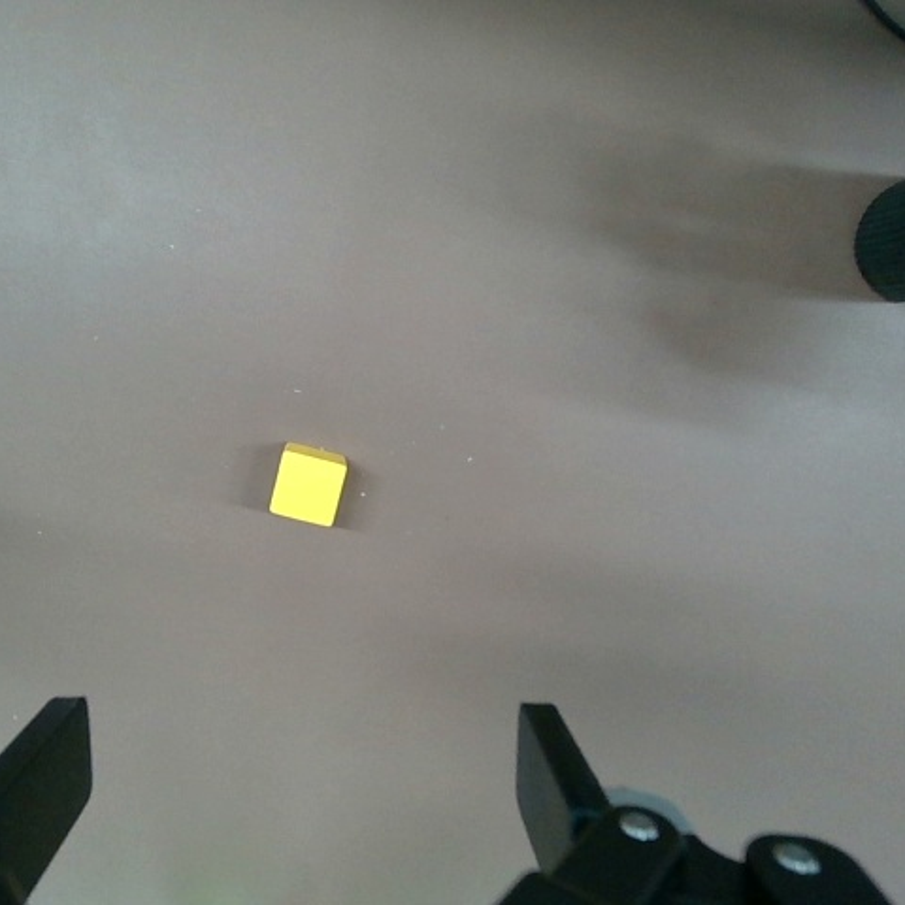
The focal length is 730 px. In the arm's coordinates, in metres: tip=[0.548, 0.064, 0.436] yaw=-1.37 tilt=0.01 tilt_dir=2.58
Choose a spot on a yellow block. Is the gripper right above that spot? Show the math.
Yellow block: at (310, 479)
Where the gripper would land: (345, 468)
Offset right in the image ≈ -0.027 m
Offset up in the image ≈ -0.009 m
Image right, in the arm's axes = (cos(yaw), sin(yaw)) = (cos(-1.37), sin(-1.37)) = (0.199, -0.980)
Image up, in the arm's axes = (-sin(yaw), cos(yaw)) = (0.980, 0.199)
Move = offset right × image right + offset up × image up = -0.027 × (0.199, -0.980) + (-0.009) × (0.980, 0.199) = (-0.014, 0.025) m
Goal = tip + move = (0.548, 0.064) + (-0.014, 0.025) = (0.534, 0.089) m
Distance to move = √((-0.014)² + 0.025²) = 0.029 m
Lined up (within 0.02 m)? 0.029 ≥ 0.02, so no
